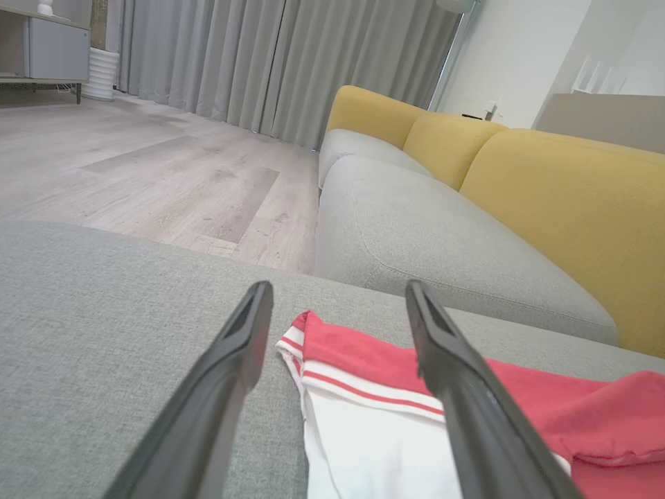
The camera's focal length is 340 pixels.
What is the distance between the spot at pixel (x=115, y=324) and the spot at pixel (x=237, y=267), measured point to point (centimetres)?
14.0 centimetres

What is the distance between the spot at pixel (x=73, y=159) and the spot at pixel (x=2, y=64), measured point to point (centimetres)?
102.1 centimetres

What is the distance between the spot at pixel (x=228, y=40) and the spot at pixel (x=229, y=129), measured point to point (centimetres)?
83.3 centimetres

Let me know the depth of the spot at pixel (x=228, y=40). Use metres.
3.116 metres

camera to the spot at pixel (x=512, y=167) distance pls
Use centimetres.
122.8 centimetres

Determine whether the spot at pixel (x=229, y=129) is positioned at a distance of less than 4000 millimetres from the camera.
Yes

